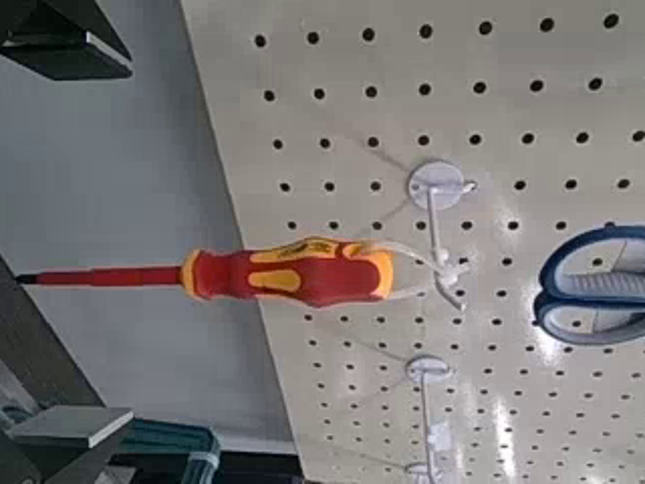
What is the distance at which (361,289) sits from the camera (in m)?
0.192

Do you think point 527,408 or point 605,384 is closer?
point 605,384

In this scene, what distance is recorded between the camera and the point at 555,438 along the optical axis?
15.58 inches

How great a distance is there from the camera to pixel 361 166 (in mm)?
265

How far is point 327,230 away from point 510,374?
0.199 m

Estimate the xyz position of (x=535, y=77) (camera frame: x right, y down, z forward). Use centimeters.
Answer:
(11.0, -8.5, 21.9)

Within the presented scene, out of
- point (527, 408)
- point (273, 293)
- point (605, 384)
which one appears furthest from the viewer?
point (527, 408)

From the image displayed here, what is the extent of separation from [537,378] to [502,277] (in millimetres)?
117

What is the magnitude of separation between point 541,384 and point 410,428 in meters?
0.132

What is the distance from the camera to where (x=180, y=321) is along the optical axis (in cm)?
43.3

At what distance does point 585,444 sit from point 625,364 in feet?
0.394

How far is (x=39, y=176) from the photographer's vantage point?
0.355 m

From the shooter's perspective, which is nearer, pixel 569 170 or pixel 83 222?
pixel 569 170

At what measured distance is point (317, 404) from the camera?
415 millimetres

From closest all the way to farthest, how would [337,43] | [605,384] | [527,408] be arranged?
1. [337,43]
2. [605,384]
3. [527,408]

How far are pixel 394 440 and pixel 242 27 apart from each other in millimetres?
389

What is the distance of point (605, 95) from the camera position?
0.716 feet

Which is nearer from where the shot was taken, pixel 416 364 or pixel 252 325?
pixel 416 364

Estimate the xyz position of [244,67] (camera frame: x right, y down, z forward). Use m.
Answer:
(-0.042, -0.096, 0.243)

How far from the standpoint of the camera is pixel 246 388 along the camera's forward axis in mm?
482

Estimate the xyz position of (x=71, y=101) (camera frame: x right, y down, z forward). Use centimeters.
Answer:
(-17.2, -9.7, 31.1)

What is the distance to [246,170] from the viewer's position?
28.0 cm

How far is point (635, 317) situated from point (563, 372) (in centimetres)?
16.4
